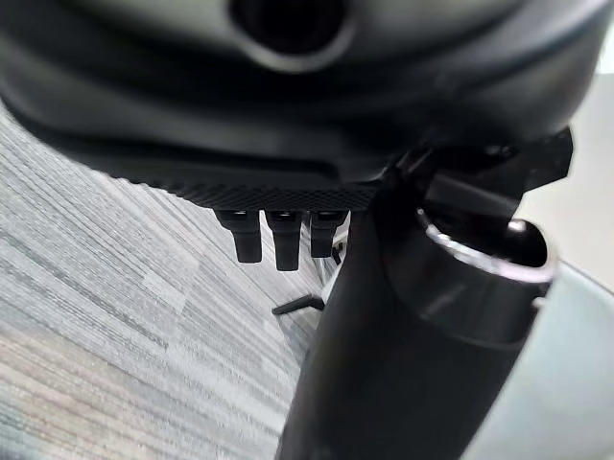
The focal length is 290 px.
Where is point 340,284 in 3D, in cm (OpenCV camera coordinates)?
(0.5, 1.1, 7.5)

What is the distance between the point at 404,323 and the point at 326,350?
0.025 meters

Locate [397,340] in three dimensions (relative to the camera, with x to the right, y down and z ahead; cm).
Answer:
(1.6, 2.1, 6.3)

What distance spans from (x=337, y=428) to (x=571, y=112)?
90mm

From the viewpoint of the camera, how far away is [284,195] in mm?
73

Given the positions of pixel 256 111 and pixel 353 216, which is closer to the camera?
pixel 256 111

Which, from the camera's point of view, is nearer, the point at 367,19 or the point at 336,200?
the point at 367,19

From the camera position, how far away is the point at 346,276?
7.2 centimetres

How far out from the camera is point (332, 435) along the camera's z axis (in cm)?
7.6

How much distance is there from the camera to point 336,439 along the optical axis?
7.5 cm

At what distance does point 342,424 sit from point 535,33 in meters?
0.088

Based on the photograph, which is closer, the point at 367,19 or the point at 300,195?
the point at 367,19

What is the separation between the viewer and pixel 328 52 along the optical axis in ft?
0.147

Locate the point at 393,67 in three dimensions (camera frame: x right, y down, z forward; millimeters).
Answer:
(12, -28, 47)

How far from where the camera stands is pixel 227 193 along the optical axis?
73 mm

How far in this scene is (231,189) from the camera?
70 millimetres

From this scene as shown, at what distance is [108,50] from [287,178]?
0.035 meters

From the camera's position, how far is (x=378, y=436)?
70 mm

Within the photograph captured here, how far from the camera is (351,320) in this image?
0.069 meters

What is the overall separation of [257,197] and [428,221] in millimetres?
42

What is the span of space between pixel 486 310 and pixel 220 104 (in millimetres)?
62
